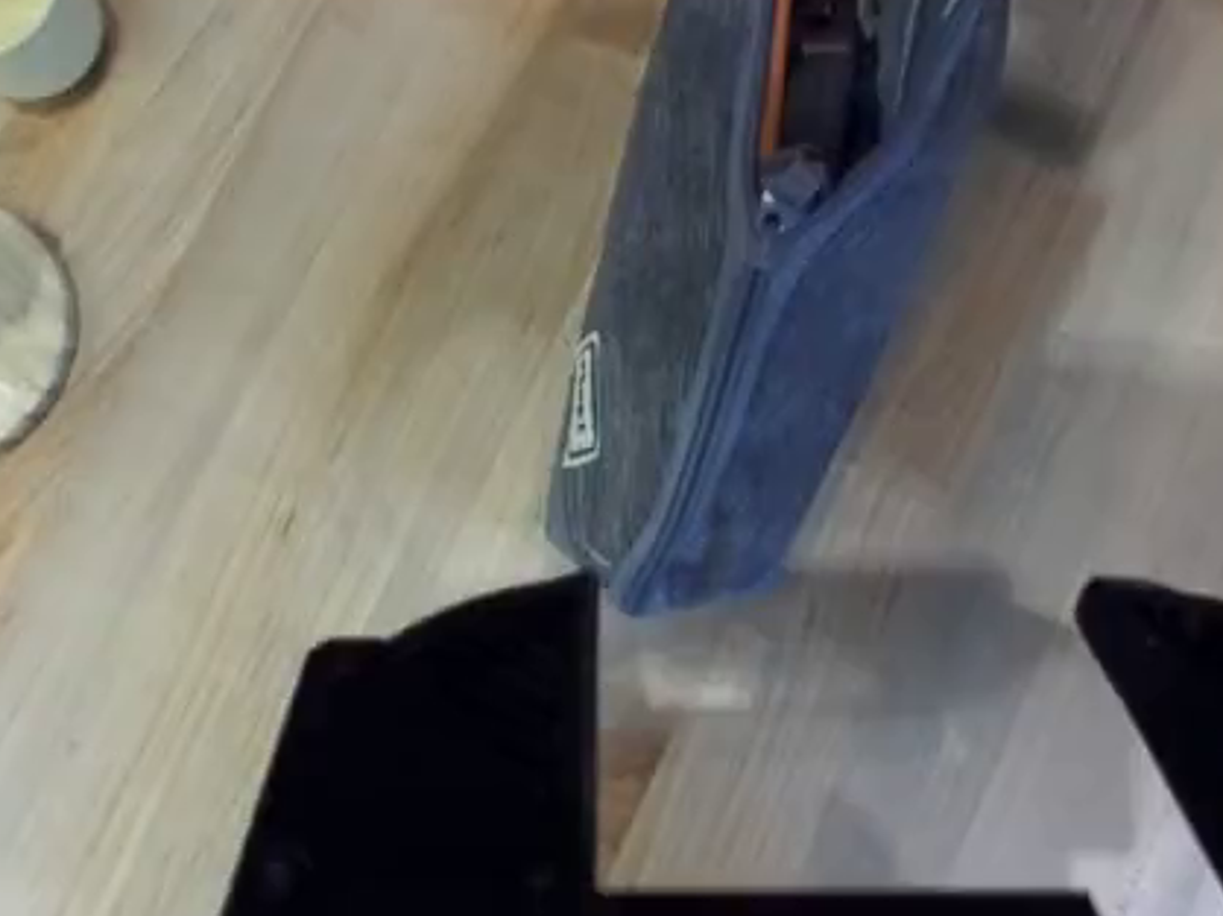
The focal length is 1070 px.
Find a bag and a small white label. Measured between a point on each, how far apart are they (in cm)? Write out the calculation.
Bag: pixel (762, 244), depth ≈ 25.8 cm
Small white label: pixel (580, 431), depth ≈ 32.3 cm
Offset in the image plane ≈ 6.0 cm
Depth offset = 32.3 - 25.8 = 6.5 cm
Distance = √(offset in the image plane² + depth offset²) = √(6.0² + 6.5²) = 8.8 cm
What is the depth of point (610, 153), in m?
0.370
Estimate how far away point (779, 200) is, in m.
0.259
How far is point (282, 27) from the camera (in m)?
0.393
